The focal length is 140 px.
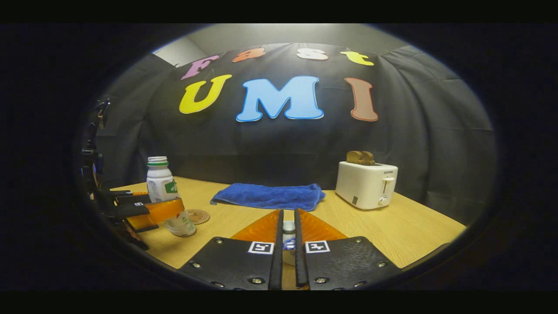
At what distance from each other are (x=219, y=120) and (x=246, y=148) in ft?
0.703

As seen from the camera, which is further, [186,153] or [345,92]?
[186,153]

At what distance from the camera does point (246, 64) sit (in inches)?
23.20

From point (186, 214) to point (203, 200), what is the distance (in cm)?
23.3

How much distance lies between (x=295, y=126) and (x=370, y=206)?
16.96 inches

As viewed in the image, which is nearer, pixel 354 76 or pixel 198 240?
pixel 198 240

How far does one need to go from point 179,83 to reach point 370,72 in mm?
1198

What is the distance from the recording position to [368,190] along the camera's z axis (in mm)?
317

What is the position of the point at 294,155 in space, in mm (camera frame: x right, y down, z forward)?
(59, -24, 566)

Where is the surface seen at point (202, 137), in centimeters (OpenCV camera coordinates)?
(-39.4, -13.5, 61.6)

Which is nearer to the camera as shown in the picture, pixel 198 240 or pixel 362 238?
pixel 362 238

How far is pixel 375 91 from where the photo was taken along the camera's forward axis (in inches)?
18.80

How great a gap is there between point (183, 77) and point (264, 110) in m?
0.762

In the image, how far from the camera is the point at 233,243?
0.069 metres

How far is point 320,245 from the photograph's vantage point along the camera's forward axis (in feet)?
0.218

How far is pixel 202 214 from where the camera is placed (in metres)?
0.292

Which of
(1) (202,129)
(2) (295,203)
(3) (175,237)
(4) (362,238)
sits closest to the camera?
(4) (362,238)

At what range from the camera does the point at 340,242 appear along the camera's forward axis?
0.220 ft

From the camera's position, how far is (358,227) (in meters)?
0.245

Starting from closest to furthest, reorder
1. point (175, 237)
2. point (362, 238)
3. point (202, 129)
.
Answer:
1. point (362, 238)
2. point (175, 237)
3. point (202, 129)

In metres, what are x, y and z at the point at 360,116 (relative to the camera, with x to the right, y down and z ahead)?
(0.354, -0.218, 0.504)

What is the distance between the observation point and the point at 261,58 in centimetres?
57.7

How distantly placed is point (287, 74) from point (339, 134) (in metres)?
0.403
